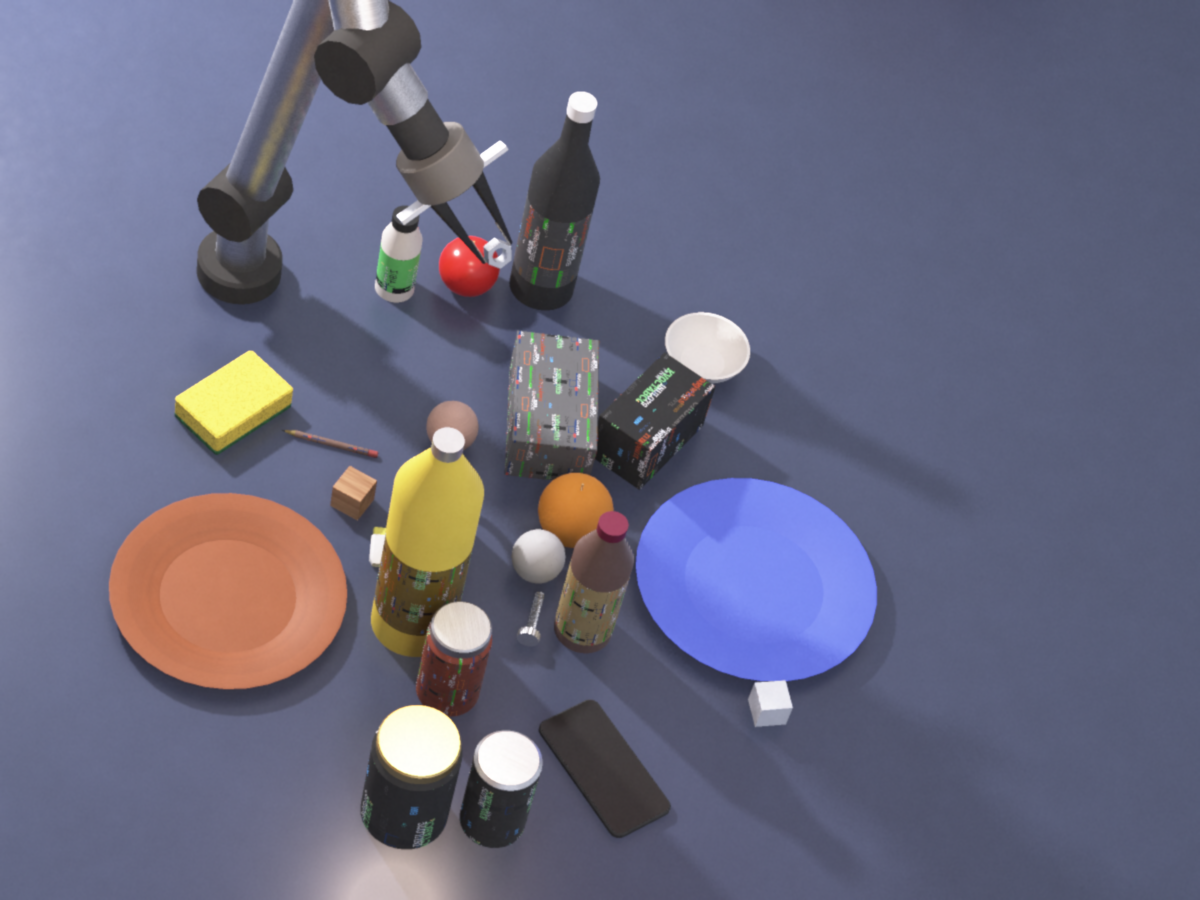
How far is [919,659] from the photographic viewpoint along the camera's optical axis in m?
2.752

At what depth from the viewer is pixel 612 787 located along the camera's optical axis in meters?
2.583

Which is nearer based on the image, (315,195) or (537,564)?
(537,564)

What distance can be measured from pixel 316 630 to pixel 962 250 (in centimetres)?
98.6

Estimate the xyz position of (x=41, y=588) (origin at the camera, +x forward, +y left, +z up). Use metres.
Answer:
(2.623, 0.570, -0.141)

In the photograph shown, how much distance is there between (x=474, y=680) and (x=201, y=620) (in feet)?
0.966

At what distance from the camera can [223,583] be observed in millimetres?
2659

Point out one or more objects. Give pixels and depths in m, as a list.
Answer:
- block [770, 703]: 2.646 m
- cube [353, 493]: 2.718 m

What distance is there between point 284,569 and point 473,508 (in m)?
0.298

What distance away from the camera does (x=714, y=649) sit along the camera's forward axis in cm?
270.1

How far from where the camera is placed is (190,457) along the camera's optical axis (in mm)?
2754

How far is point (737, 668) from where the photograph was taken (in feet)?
8.817

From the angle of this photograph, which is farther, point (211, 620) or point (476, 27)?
point (476, 27)

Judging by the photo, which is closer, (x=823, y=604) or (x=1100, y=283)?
(x=823, y=604)

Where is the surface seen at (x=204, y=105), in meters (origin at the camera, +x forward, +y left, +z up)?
(3.071, 0.473, 0.412)

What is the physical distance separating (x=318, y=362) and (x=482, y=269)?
21.6 centimetres

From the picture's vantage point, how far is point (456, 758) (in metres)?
2.422

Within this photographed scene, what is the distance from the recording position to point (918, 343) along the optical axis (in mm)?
3030
